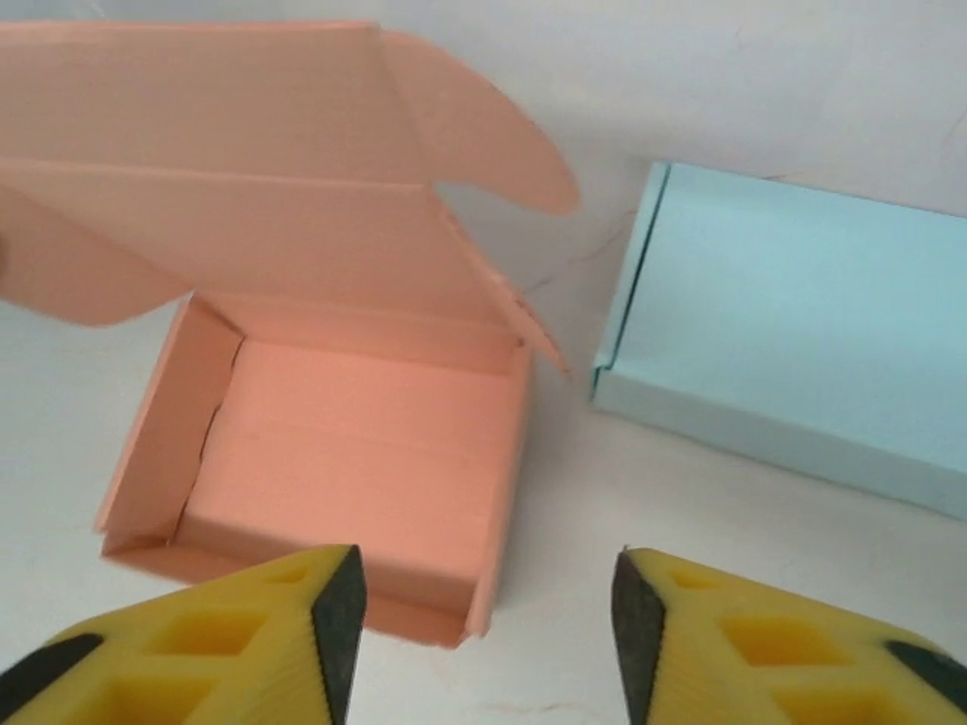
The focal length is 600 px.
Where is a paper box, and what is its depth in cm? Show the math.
Position in the image: (787, 328)
Edges: (774, 462), (849, 198)
Size in the image = sqrt((849 - 774)**2 + (462 - 198)**2) = 274 px
True size ~ 10.9 cm
Distance from the camera = focal length * true size / size in the image = 600 * 10.9 / 274 = 23.9 cm
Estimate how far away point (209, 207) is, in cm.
16.9
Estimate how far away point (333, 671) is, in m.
0.082
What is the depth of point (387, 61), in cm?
10.5
